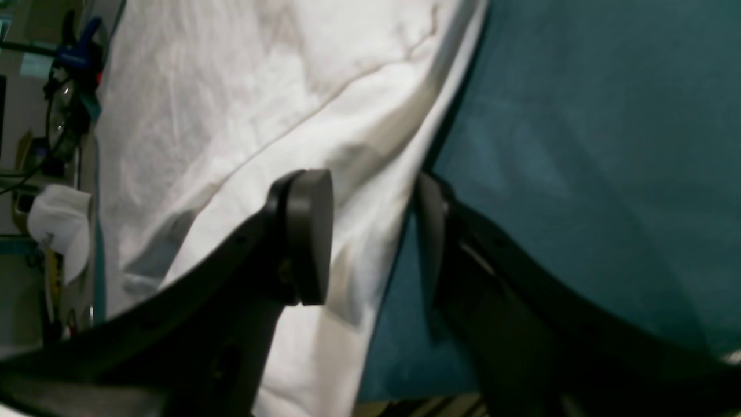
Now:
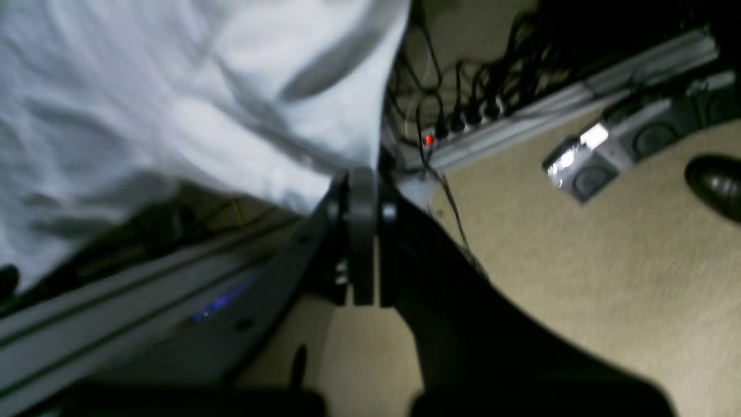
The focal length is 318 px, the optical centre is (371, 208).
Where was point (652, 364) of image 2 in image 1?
out of view
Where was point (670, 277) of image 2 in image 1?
out of view
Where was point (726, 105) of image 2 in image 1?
out of view
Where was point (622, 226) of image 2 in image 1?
out of view
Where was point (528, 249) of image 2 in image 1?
out of view
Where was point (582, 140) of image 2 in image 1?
out of view
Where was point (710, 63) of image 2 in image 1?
out of view
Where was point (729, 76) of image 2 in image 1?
out of view
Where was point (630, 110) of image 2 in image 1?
out of view
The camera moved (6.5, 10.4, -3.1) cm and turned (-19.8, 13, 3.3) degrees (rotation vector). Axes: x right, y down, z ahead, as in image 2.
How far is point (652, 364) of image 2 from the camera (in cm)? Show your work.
Match in image 1: out of view, so can't triangulate
Estimated depth ~ 72.4 cm
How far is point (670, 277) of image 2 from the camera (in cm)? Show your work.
Match in image 1: out of view, so can't triangulate
Estimated depth ~ 67.8 cm
